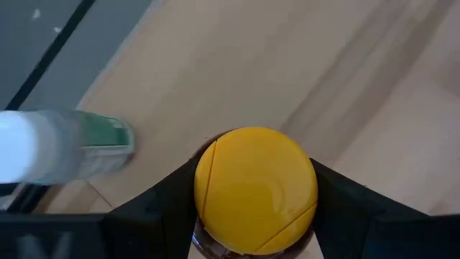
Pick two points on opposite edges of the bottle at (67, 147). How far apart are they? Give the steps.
Real size ≈ 5.8 cm
Opposite edges: (67, 111), (67, 181)
Size in the image = 181 - 111 = 70 px
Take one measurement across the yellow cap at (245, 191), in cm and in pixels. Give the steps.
Real size ≈ 4.5 cm
Opposite edges: (194, 191), (316, 191)
Size in the image = 316 - 194 = 122 px
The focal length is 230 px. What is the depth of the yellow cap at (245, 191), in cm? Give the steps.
Depth = focal length · real size / size in the image = 230 · 4.5 / 122 = 8.5 cm
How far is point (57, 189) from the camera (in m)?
0.32
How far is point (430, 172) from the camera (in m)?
0.26
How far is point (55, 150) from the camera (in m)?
0.17
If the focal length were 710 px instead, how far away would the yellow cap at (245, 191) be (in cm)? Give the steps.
Depth = focal length · real size / size in the image = 710 · 4.5 / 122 = 26.2 cm
